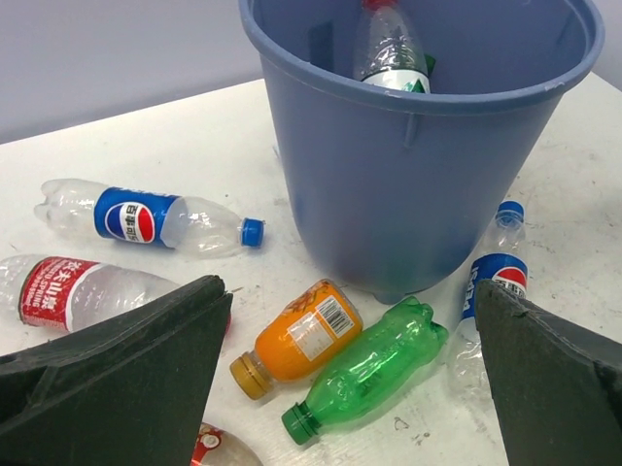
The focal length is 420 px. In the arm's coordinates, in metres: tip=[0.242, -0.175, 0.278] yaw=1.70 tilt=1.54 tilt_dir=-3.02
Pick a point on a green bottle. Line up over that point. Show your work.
Green bottle: at (397, 345)
Where the gripper would land: (335, 448)
Offset right in the image ≈ 0.050 m
Offset up in the image ≈ 0.073 m
Image right, in the arm's axes = (cos(yaw), sin(yaw)) = (cos(1.70), sin(1.70)) = (-0.129, 0.992)
Image up, in the arm's axes = (-sin(yaw), cos(yaw)) = (-0.992, -0.129)
Move = offset right × image right + offset up × image up = 0.050 × (-0.129, 0.992) + 0.073 × (-0.992, -0.129) = (-0.079, 0.040) m
Target = tip + move = (0.242, -0.175) + (-0.079, 0.040) = (0.163, -0.135) m
Length of the move = √((-0.079)² + 0.040²) = 0.089 m
Lined up already (within 0.02 m)? 0.089 ≥ 0.02, so no
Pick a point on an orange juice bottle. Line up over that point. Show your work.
Orange juice bottle: at (318, 324)
Where the gripper would land: (335, 448)
Offset right in the image ≈ -0.020 m
Offset up in the image ≈ 0.086 m
Image right, in the arm's axes = (cos(yaw), sin(yaw)) = (cos(1.70), sin(1.70)) = (-0.129, 0.992)
Image up, in the arm's axes = (-sin(yaw), cos(yaw)) = (-0.992, -0.129)
Move = offset right × image right + offset up × image up = -0.020 × (-0.129, 0.992) + 0.086 × (-0.992, -0.129) = (-0.083, -0.031) m
Target = tip + move = (0.242, -0.175) + (-0.083, -0.031) = (0.159, -0.206) m
Length of the move = √((-0.083)² + (-0.031)²) = 0.089 m
Lined up already (within 0.02 m)? 0.089 ≥ 0.02, so no
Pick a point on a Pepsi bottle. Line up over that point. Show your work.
Pepsi bottle: at (86, 209)
Where the gripper would land: (335, 448)
Offset right in the image ≈ -0.275 m
Offset up in the image ≈ 0.214 m
Image right, in the arm's axes = (cos(yaw), sin(yaw)) = (cos(1.70), sin(1.70)) = (-0.129, 0.992)
Image up, in the arm's axes = (-sin(yaw), cos(yaw)) = (-0.992, -0.129)
Move = offset right × image right + offset up × image up = -0.275 × (-0.129, 0.992) + 0.214 × (-0.992, -0.129) = (-0.177, -0.300) m
Target = tip + move = (0.242, -0.175) + (-0.177, -0.300) = (0.065, -0.475) m
Length of the move = √((-0.177)² + (-0.300)²) = 0.348 m
Lined up already (within 0.02 m)? 0.348 ≥ 0.02, so no
